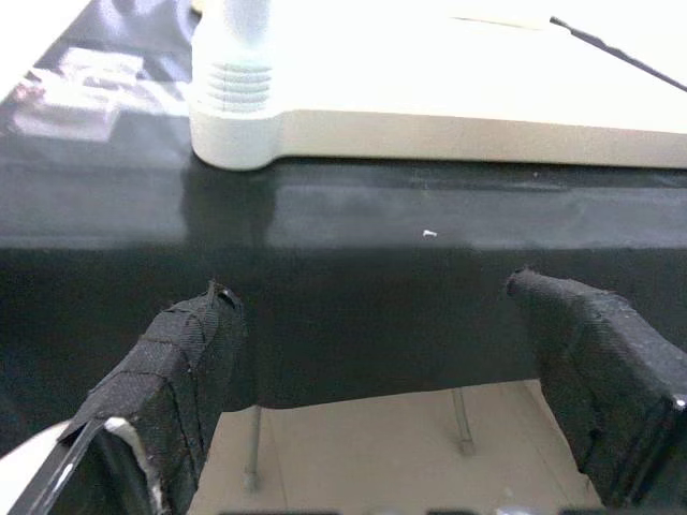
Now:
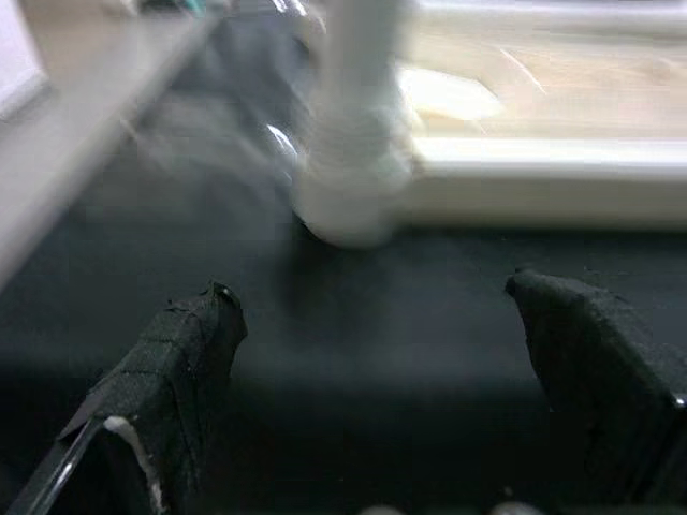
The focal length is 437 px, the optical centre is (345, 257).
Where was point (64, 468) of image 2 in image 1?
on the gripper
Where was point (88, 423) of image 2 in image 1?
on the gripper
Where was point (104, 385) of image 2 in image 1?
on the gripper
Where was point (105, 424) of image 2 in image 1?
on the gripper
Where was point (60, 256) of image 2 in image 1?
out of view
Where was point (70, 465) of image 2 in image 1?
on the gripper
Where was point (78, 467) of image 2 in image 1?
on the gripper
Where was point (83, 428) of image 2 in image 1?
on the gripper
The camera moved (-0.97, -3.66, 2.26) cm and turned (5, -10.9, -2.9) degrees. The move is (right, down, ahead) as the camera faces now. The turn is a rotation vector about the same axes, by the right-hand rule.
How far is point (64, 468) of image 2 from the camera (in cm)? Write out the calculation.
Same point in image 1: it moves with the camera, so can't triangulate
Estimated depth: about 5.4 cm
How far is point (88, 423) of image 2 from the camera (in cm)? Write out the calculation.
Same point in image 1: it moves with the camera, so can't triangulate
Estimated depth: about 5.8 cm
